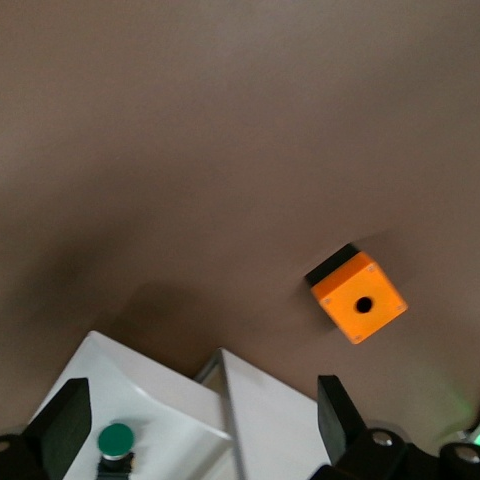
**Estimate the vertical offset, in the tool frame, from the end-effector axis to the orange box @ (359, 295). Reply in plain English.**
In the gripper frame, the vertical correction needed to align with the orange box @ (359, 295) is 29 mm down.

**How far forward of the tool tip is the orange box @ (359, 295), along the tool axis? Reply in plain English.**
Counting only the direction the gripper points, the orange box @ (359, 295) is ahead of the jaw tips by 254 mm.

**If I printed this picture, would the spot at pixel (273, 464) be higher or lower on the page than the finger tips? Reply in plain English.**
The spot at pixel (273, 464) is lower in the picture.

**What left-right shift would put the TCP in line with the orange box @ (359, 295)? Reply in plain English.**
The horizontal offset in the image from the tool tip to the orange box @ (359, 295) is 155 mm to the right.

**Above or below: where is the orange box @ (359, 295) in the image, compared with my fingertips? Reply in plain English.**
The orange box @ (359, 295) appears above the fingertips in the image.

